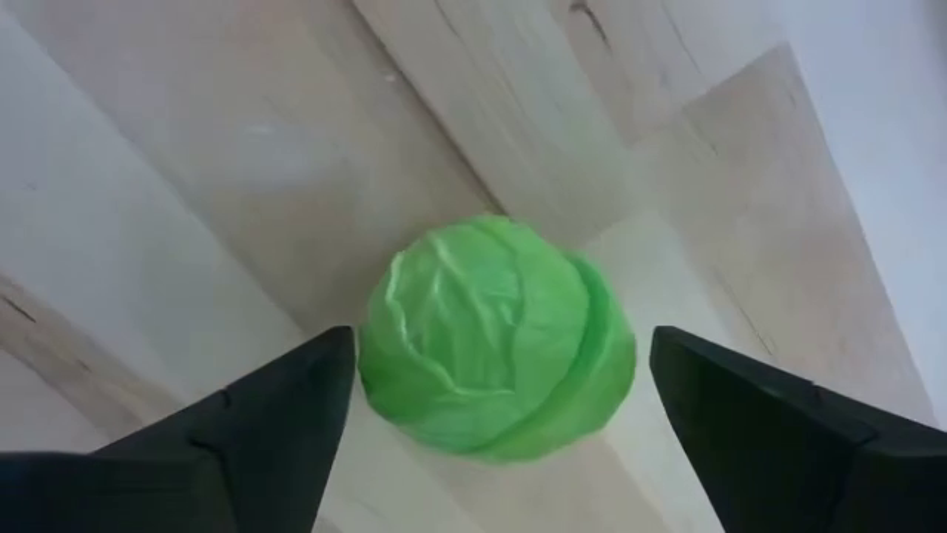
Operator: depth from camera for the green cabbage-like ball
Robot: 3.4 inches
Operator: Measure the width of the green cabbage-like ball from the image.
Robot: 2.2 inches
